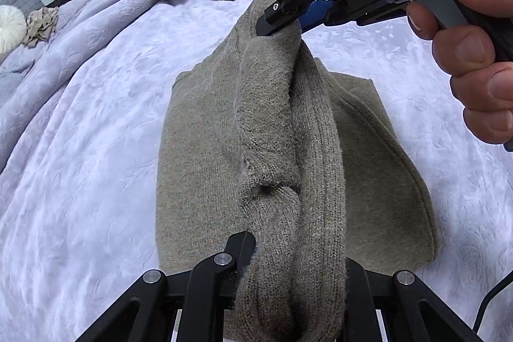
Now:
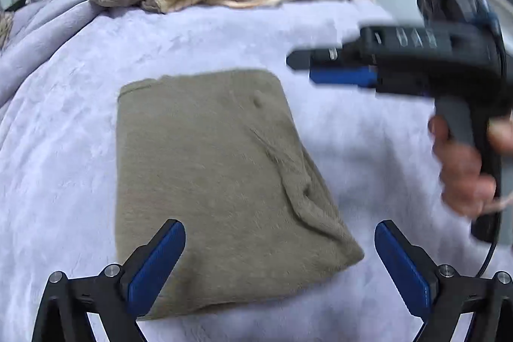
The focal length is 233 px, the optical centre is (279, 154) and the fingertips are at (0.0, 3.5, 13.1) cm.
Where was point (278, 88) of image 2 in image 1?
[371, 88]
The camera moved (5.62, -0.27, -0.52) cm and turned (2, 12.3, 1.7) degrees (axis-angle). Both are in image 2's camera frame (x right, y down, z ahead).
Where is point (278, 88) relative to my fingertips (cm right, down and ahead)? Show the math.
Same point in image 1: (371, 88)
Lens distortion: too large to triangulate
Depth by eye ≈ 27.5 cm
Right of the camera ≈ -0.1 cm
Down from the camera ≈ -8.1 cm
Offset = (right, down, depth) - fingertips = (-0.1, -8.1, 27.5) - (0.0, 3.5, 13.1) = (-0.1, -11.6, 14.4) cm
Between the fingers? no
